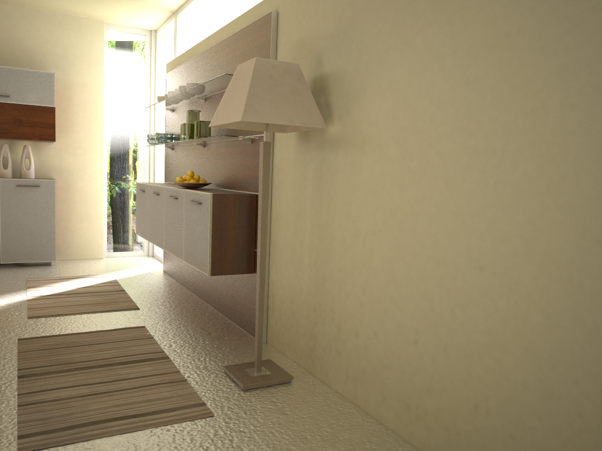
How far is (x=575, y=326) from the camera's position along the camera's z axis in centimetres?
164

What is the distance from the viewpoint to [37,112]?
19.4 feet

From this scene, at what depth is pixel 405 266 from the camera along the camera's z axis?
235cm

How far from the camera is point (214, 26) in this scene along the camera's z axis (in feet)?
16.0

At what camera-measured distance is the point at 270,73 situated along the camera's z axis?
107 inches

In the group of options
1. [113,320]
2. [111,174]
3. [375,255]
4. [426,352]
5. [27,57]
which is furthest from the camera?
[111,174]

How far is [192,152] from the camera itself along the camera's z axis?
5013mm

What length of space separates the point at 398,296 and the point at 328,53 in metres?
1.42

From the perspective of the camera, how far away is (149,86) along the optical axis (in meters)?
6.90

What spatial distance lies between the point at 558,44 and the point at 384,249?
45.2 inches

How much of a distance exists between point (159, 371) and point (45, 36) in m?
4.92

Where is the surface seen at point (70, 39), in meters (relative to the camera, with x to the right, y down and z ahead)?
(-2.79, -2.25, 6.31)

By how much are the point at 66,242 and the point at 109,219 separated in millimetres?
595

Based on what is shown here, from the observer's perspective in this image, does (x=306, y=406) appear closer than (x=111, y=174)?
Yes

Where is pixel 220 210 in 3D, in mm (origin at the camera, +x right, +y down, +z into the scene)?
(-553, -103, 3567)

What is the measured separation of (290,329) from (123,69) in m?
4.87

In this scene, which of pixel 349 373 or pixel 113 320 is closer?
pixel 349 373

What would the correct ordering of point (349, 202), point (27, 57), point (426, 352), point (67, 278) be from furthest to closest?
point (27, 57) > point (67, 278) > point (349, 202) > point (426, 352)

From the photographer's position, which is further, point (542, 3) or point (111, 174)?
point (111, 174)

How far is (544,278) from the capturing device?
173cm

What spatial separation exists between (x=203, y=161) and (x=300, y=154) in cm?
176

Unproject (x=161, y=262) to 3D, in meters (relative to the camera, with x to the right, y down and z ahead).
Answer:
(-1.79, 0.47, 6.70)

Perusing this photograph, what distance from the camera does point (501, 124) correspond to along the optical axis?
188 cm
